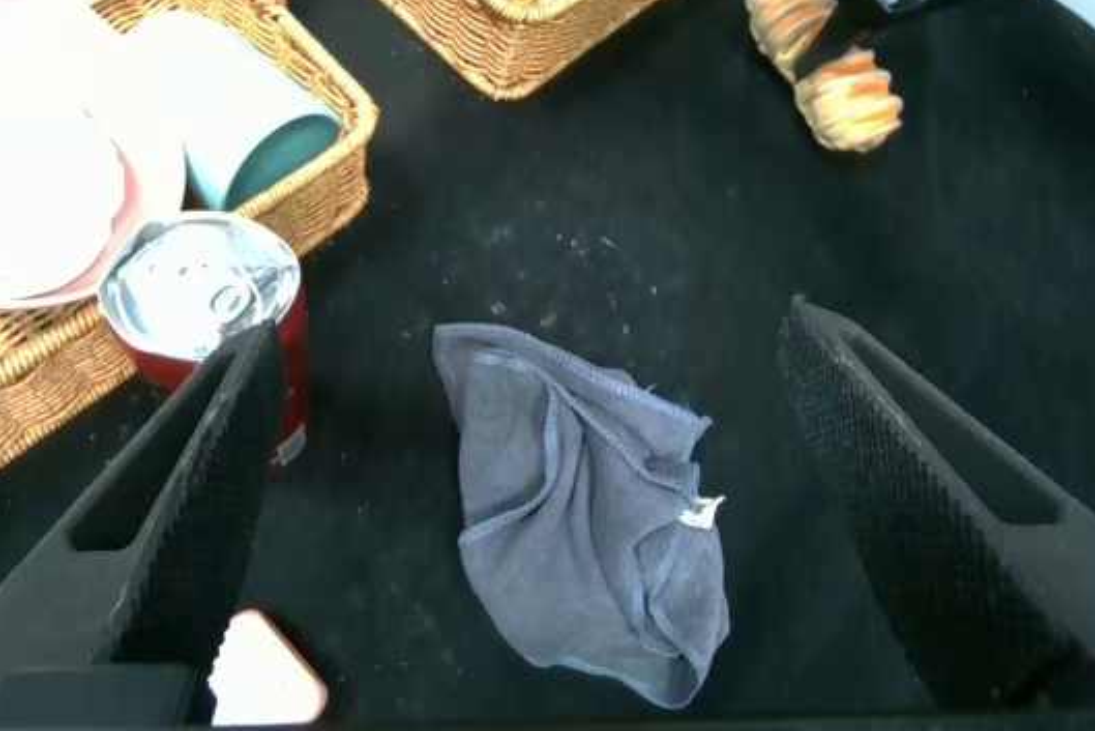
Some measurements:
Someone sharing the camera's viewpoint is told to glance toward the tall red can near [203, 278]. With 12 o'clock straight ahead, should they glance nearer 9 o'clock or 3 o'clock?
9 o'clock
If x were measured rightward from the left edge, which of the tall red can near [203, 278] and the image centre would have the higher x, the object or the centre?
the centre
